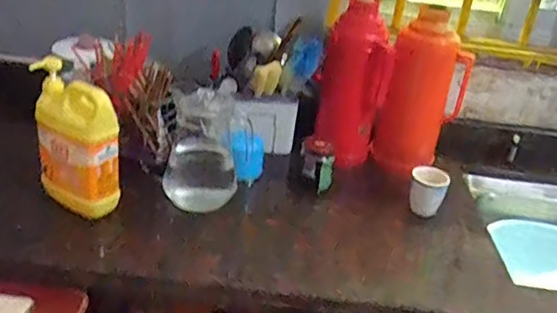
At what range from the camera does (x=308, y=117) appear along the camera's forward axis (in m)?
1.18

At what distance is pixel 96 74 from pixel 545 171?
3.496ft

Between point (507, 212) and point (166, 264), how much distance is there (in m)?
0.80

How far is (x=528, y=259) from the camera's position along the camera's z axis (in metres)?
1.30

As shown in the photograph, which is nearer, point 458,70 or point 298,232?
point 298,232

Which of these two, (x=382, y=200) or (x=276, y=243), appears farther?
(x=382, y=200)

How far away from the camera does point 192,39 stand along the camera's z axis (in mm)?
1194

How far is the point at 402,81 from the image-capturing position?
3.883ft

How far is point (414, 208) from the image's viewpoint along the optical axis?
106.1cm

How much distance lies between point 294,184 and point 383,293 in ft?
0.81

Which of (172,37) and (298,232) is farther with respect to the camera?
(172,37)

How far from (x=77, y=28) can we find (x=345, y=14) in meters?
0.64

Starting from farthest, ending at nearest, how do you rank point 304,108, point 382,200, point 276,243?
1. point 304,108
2. point 382,200
3. point 276,243

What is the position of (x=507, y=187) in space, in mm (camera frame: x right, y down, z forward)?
(526, 70, 1296)

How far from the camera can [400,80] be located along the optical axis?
1.19 m

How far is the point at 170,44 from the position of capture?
4.042 ft

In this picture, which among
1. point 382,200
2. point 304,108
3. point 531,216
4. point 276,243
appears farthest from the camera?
point 531,216

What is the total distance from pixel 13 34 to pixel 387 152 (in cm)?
91.6

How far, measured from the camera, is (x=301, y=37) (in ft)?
3.55

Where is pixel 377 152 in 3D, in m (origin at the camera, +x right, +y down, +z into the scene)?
(0.217, -0.010, 1.244)

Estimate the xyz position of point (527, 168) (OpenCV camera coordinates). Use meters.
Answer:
(0.608, 0.030, 1.379)

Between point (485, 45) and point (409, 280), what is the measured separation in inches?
23.79

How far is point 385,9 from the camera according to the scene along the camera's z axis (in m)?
1.20
